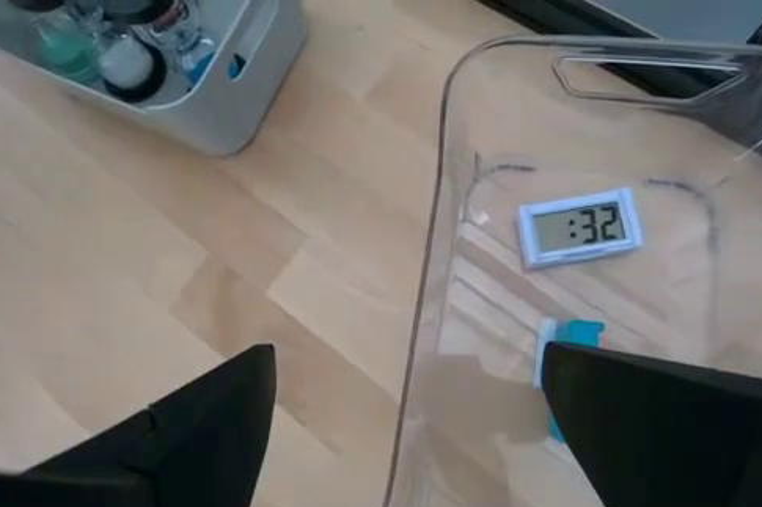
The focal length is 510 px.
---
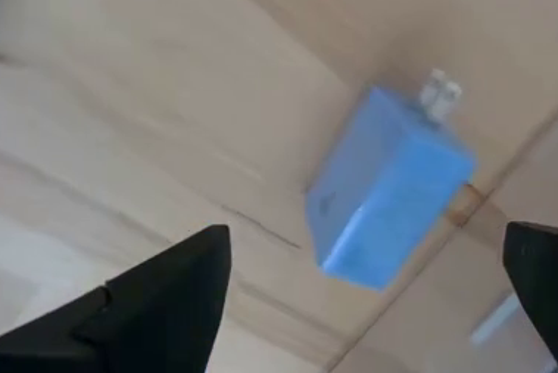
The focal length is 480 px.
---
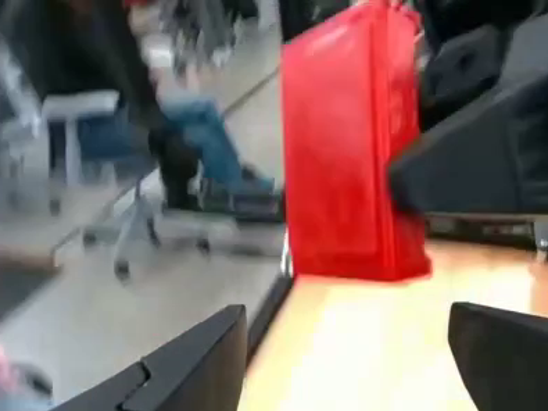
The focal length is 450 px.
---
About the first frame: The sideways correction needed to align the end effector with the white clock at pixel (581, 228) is 111mm right.
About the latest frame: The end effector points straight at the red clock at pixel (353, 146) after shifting 1mm left and 42mm up.
